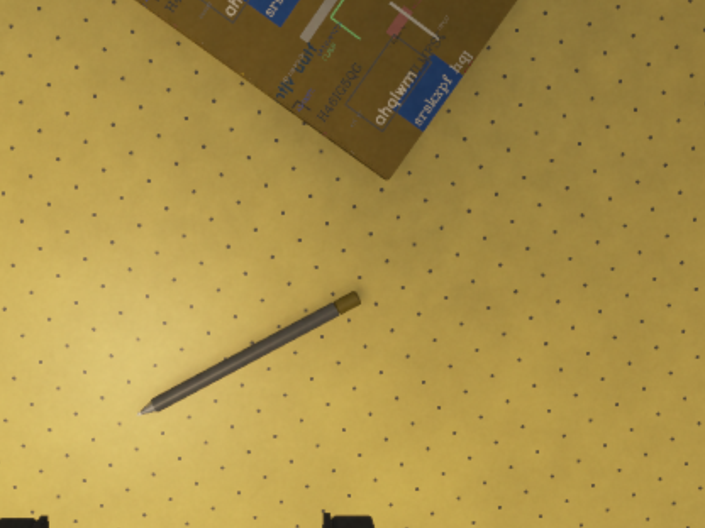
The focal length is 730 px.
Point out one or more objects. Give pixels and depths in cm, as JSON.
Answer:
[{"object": "pen", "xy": [251, 352], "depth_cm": 34.8}]

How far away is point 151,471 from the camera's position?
1.170ft

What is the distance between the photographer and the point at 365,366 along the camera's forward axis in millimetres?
362

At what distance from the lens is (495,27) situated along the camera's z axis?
339 mm

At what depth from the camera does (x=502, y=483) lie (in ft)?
1.231

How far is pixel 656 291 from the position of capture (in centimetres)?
37.2

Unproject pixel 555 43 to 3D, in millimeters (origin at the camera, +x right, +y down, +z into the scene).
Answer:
(96, -105, 354)

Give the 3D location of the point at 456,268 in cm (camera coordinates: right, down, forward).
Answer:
(5.1, 0.2, 36.1)

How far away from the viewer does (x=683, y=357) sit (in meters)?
0.377

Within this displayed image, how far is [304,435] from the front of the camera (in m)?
0.362

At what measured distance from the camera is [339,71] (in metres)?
0.334
